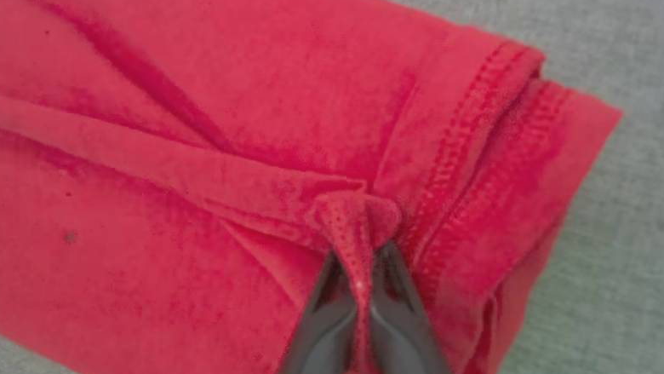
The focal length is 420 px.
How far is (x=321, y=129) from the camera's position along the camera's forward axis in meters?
0.11

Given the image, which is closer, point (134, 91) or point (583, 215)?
point (583, 215)

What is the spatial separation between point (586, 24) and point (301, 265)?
9.9 cm

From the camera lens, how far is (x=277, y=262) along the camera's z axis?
0.363 feet

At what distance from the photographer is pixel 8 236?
0.433ft

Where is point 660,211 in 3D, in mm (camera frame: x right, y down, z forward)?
(81, 6, 97)

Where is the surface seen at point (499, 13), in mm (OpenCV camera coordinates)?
(45, -47, 114)

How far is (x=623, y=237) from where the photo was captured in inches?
3.83

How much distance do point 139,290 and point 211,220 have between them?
3.0 cm

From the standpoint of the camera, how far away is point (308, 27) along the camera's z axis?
120 millimetres

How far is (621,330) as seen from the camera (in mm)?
94

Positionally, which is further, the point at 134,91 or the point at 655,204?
the point at 134,91

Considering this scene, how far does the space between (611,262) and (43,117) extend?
164mm

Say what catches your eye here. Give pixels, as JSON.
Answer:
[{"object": "red hem", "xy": [360, 215]}]

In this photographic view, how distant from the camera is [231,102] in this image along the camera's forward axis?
0.396ft

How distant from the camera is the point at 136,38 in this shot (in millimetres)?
131
